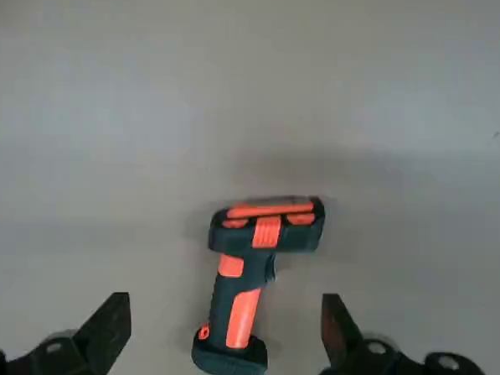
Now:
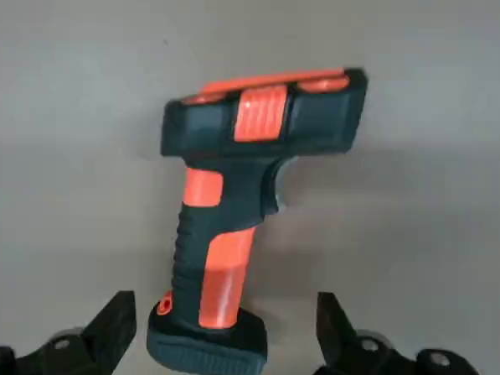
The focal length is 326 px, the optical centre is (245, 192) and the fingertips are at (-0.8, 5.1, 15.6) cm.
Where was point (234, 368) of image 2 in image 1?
[246, 373]
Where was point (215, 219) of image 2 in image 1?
[238, 283]
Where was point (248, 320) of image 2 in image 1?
[256, 343]
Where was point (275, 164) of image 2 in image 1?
[273, 253]
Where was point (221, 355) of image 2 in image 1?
[238, 365]
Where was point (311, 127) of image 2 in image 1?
[294, 243]
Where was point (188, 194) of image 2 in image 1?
[223, 269]
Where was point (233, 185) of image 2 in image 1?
[249, 265]
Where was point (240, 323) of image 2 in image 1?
[251, 345]
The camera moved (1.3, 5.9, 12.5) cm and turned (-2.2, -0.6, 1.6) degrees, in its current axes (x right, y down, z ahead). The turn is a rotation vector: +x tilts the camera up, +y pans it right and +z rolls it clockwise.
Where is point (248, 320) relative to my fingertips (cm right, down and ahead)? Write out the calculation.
In image 1: (256, 343)
Lens distortion: small, but the shift is too small to rely on once the turn is undone
Depth by eye ≈ 20.6 cm
Right of the camera = (x − centre x) × depth ÷ focal length = (248 − 245) × 20.6 ÷ 326 = 0.2 cm
Down from the camera = (y − centre y) × depth ÷ focal length = (320 − 192) × 20.6 ÷ 326 = 8.1 cm
Offset = (right, down, depth) − fingertips = (0.2, 8.1, 20.6) − (-0.8, 5.1, 15.6) = (1.0, 3.0, 5.0) cm
Between the fingers? no
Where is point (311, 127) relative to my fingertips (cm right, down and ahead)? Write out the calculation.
In image 1: (294, 243)
Lens distortion: small
Without the rotation = (294, 243) rotated by (2.2, 0.6, -1.6) degrees = (298, 229)
Disparity in y = 229 − 127 = 102 px
Pixels from centre = 229 − 192 = 37 px
Depth = (focal length × move down − pixels from centre × move ahead) ÷ disparity = (326 × 5.9 − 37 × 12.5) ÷ 102 = (1923.4 − 462.5) ÷ 102 = 1460.9 ÷ 102 = 14.3 cm
Right of the camera = (x − centre x) × depth ÷ focal length = (311 − 245) × 14.3 ÷ 326 = 2.9 cm
Down from the camera = (y − centre y) × depth ÷ focal length = (127 − 192) × 14.3 ÷ 326 = -2.9 cm
Offset = (right, down, depth) − fingertips = (2.9, -2.9, 14.3) − (-0.8, 5.1, 15.6) = (3.7, -8.0, -1.3) cm
Between the fingers? no
